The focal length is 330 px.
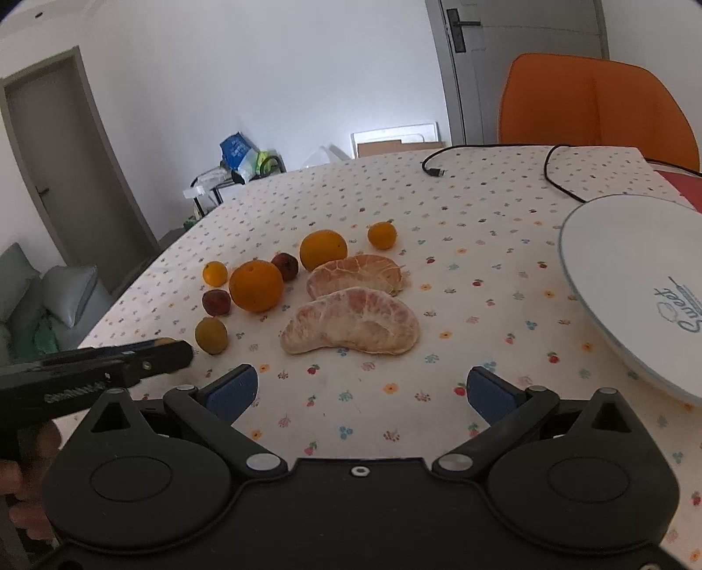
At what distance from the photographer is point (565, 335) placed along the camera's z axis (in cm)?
16.8

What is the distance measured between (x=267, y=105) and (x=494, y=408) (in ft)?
6.47

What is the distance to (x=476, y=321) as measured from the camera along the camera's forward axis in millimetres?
195

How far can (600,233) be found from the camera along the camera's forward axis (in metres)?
0.19

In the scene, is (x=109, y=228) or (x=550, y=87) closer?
(x=550, y=87)

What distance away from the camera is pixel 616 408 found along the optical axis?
2.50 inches

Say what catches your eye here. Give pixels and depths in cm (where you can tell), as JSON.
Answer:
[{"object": "plate", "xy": [614, 246], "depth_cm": 19.2}, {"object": "black cable", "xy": [546, 174]}]

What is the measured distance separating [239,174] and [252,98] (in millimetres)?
470

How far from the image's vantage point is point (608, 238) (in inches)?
7.60

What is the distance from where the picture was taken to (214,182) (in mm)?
1827

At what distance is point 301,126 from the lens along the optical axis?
1676 mm

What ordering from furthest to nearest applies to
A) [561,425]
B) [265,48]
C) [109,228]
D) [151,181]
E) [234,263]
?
[151,181] → [109,228] → [265,48] → [234,263] → [561,425]

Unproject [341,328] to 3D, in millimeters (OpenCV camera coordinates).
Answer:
(-12, 24, 203)

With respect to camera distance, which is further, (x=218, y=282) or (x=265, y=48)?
(x=265, y=48)

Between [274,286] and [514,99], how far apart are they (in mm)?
572

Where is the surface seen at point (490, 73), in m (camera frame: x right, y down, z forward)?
(0.613, -1.024, 1.215)

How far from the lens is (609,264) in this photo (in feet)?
0.61

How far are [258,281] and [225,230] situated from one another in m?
0.22
